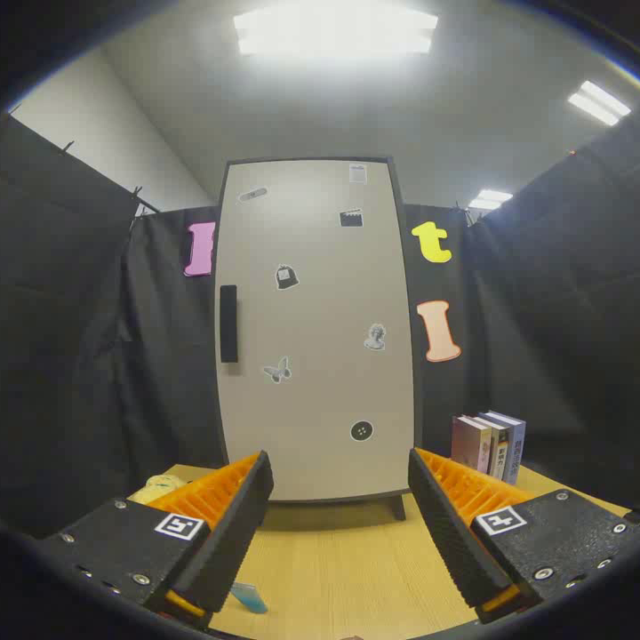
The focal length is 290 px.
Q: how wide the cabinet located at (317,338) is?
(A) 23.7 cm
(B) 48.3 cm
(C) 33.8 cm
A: C
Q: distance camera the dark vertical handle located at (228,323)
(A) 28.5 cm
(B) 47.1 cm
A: B
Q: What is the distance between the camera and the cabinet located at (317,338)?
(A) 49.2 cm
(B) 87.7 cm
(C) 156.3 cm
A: A
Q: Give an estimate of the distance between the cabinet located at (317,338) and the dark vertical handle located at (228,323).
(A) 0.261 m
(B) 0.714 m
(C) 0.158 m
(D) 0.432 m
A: C
